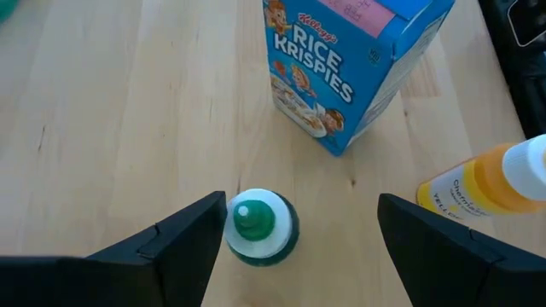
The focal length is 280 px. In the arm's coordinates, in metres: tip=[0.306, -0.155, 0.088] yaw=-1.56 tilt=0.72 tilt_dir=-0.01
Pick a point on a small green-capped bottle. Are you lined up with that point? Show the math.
Small green-capped bottle: at (258, 226)
Going straight down, the gripper lands at: (288, 231)
Error right in the image ≈ -0.016 m
Error up in the image ≈ -0.010 m
Image right, in the arm's axes = (cos(yaw), sin(yaw)) = (cos(-1.56), sin(-1.56)) = (0.011, -1.000)
Image up, in the arm's axes = (-sin(yaw), cos(yaw)) = (1.000, 0.011)
Move = error right × image right + error up × image up = -0.016 × (0.011, -1.000) + (-0.010) × (1.000, 0.011) = (-0.010, 0.016) m
New position = tip + move = (0.306, -0.155) + (-0.010, 0.016) = (0.296, -0.139) m
Distance to move = √((-0.010)² + 0.016²) = 0.019 m
Lined up (within 0.02 m)? 0.019 < 0.02, so yes
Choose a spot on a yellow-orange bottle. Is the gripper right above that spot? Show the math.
Yellow-orange bottle: at (486, 184)
Going straight down, the gripper lands at: (288, 231)
Error right in the image ≈ 0.095 m
Error up in the image ≈ 0.013 m
Image right, in the arm's axes = (cos(yaw), sin(yaw)) = (cos(-1.56), sin(-1.56)) = (0.011, -1.000)
Image up, in the arm's axes = (-sin(yaw), cos(yaw)) = (1.000, 0.011)
Move = error right × image right + error up × image up = 0.095 × (0.011, -1.000) + 0.013 × (1.000, 0.011) = (0.014, -0.095) m
New position = tip + move = (0.306, -0.155) + (0.014, -0.095) = (0.320, -0.250) m
Distance to move = √(0.014² + (-0.095)²) = 0.096 m
Lined up (within 0.02 m)? 0.096 ≥ 0.02, so no
